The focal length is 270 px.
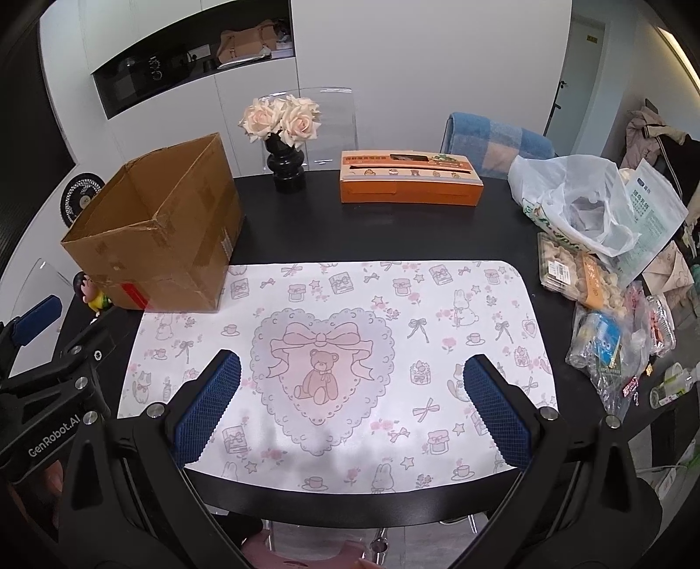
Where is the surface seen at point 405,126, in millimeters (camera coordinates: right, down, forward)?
(295, -811, 1272)

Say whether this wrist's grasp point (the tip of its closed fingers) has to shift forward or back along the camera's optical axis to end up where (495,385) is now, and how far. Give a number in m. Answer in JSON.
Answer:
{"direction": "back", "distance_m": 0.049}

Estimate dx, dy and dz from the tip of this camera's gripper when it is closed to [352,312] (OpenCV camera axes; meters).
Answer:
(0.001, 0.024, 0.321)

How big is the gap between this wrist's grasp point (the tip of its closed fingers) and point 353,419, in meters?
0.273

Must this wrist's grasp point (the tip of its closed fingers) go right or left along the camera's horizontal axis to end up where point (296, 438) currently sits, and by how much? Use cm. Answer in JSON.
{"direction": "left", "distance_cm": 7.9}

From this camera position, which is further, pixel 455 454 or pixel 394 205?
pixel 394 205

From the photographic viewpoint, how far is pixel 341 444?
324 mm

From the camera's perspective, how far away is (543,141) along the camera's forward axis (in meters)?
0.700

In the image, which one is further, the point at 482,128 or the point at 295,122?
the point at 482,128

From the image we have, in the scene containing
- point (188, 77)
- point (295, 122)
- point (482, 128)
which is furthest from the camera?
point (188, 77)

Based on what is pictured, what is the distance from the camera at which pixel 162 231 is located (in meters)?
0.292

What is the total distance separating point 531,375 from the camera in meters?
0.360

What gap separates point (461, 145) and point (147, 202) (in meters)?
0.968

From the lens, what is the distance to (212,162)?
1.370 ft

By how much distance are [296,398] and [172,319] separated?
298 millimetres

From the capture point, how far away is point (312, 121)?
0.493m

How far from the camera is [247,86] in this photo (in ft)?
3.376

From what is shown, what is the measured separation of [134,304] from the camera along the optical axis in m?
0.427

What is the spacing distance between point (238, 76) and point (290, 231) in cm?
107.8

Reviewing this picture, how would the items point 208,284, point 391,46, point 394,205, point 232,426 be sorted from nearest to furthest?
point 232,426 → point 208,284 → point 394,205 → point 391,46

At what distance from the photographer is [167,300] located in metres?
0.413

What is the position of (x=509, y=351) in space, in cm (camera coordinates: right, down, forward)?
(27.3, 12.9, 39.2)

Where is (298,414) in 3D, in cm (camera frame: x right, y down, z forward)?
(-7.7, 20.2, 35.0)

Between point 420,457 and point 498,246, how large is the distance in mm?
457

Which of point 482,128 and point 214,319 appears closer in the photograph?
point 214,319

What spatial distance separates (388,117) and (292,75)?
1.792 ft

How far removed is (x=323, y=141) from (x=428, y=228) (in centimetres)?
90.4
